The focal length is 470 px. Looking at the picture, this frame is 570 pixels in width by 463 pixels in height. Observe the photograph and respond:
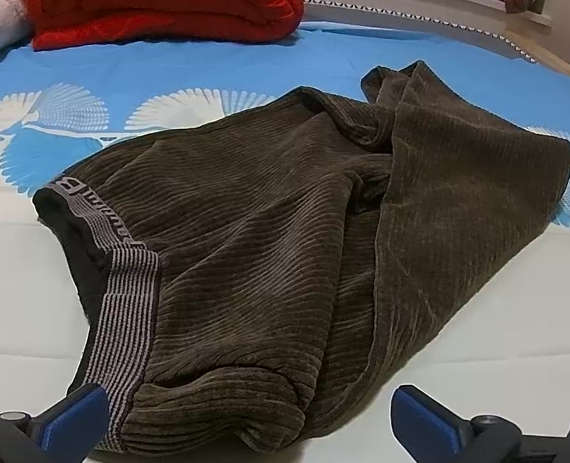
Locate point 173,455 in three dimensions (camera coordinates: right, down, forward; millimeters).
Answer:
(-67, 135, 256)

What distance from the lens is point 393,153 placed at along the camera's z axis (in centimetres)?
51.3

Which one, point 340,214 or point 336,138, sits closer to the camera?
point 340,214

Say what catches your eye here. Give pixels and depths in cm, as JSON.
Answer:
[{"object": "pants", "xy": [297, 247], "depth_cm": 34.8}]

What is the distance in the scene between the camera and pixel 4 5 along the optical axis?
0.781 meters

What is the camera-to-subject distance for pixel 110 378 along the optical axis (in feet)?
0.847

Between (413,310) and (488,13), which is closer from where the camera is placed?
(413,310)

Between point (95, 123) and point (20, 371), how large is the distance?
1.334ft

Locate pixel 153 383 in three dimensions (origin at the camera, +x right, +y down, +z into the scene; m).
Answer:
(-0.077, 0.089, 0.260)

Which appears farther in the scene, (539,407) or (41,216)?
(41,216)

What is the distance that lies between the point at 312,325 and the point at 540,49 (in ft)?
4.902

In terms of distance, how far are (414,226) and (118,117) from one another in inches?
16.87

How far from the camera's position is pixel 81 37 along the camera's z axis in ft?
2.865

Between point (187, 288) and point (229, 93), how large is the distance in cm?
47.6

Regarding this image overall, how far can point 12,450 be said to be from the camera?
7.2 cm

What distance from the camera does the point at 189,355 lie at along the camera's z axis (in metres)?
0.276

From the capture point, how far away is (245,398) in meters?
0.249

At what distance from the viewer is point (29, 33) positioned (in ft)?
2.967
